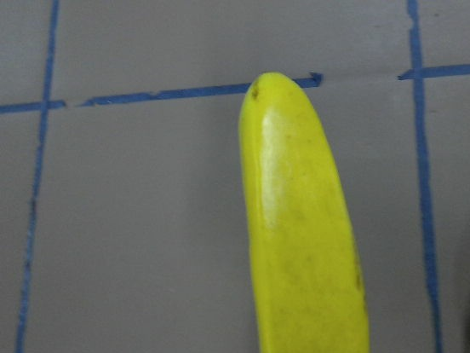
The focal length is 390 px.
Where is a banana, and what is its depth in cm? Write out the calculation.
Pixel: (309, 293)
Edges: (249, 246), (353, 237)
Size in the image = √((353 - 249)² + (246 - 237)²) = 104 px
True size ≈ 3.4 cm
Depth = focal length × true size / size in the image = 390 × 3.4 / 104 = 12.8 cm
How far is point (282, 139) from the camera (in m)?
0.133
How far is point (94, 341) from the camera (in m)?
0.383
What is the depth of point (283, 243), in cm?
12.3
